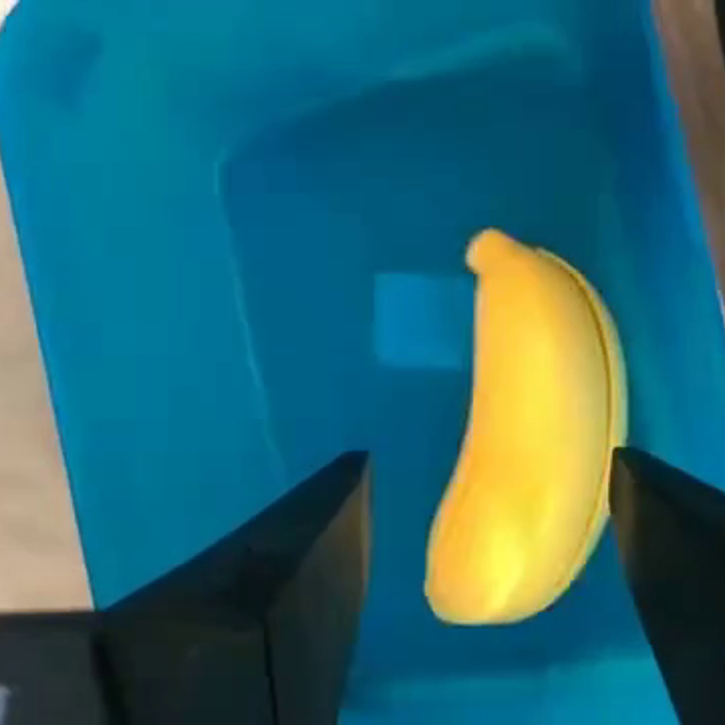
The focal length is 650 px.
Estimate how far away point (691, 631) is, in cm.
7.8
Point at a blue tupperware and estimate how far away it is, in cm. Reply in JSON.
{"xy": [143, 303], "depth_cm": 15.7}
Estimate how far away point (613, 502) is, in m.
0.105
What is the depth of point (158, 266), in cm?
16.5
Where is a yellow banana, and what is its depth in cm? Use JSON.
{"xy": [530, 433], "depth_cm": 14.0}
